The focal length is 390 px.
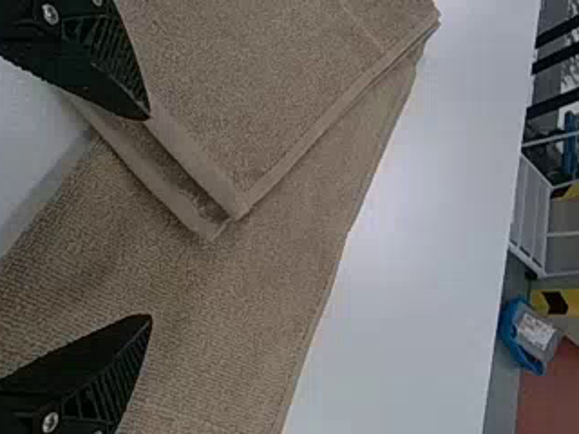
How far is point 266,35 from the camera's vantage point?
0.913 ft

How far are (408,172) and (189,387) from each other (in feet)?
0.82

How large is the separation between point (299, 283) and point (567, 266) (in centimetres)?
211.8

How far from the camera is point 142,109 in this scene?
18.4cm

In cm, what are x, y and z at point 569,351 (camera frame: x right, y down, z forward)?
(154.8, 74.8, 209.5)

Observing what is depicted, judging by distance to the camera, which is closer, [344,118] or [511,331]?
[344,118]

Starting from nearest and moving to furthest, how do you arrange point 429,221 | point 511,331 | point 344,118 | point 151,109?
point 151,109 → point 344,118 → point 429,221 → point 511,331

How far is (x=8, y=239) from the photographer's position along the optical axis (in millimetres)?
190

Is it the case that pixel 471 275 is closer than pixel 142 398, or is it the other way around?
pixel 142 398

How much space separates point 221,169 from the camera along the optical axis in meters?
0.23

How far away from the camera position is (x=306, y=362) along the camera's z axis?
263 millimetres

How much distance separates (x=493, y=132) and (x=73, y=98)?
0.42 m

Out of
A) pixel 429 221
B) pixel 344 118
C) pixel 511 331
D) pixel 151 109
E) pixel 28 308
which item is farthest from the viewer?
pixel 511 331

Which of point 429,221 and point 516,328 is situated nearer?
point 429,221

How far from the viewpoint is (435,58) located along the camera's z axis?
407 mm

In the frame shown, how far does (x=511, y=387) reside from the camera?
5.747 feet

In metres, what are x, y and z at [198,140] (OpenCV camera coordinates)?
(-0.053, -0.045, 0.231)

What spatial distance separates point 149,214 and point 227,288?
61mm

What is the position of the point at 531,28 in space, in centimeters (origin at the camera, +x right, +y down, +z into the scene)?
(34.7, -27.2, 54.3)

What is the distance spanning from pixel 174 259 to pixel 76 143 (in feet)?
0.26

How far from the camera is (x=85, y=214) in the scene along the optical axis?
20.4cm

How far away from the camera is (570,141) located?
7.179 ft

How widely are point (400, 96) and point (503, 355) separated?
1.83 metres
